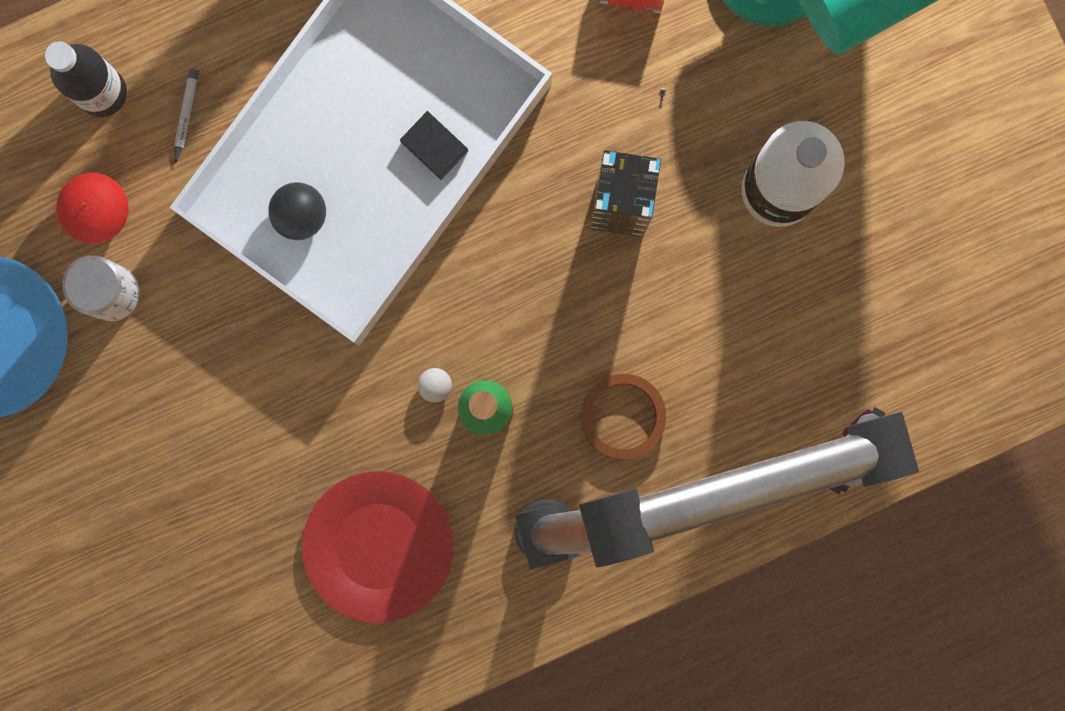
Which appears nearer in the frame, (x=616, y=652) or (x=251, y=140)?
(x=251, y=140)

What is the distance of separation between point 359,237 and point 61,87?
1.250ft

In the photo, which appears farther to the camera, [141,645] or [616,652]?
[616,652]

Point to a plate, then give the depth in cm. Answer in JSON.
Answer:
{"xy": [377, 547], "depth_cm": 256.3}

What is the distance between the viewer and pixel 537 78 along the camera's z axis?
8.482ft

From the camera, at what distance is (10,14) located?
3490mm

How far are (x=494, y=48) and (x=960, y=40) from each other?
1.793 ft

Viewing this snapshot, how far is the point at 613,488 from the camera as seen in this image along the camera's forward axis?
257.0cm

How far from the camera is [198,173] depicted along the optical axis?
2513mm

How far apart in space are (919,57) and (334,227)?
714mm

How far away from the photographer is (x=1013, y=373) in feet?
8.45

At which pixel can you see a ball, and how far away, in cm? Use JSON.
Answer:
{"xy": [297, 211], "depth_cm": 251.7}

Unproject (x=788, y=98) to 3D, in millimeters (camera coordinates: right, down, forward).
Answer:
(300, -301, 2592)

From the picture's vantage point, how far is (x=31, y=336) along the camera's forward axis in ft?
8.45

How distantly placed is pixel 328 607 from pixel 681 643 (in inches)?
39.60

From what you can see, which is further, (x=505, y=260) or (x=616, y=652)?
(x=616, y=652)

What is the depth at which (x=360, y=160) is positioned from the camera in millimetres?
2586

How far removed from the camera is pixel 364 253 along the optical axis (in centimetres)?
258.1

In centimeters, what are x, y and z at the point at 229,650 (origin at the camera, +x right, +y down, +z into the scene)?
(-35.1, 34.1, 256.1)
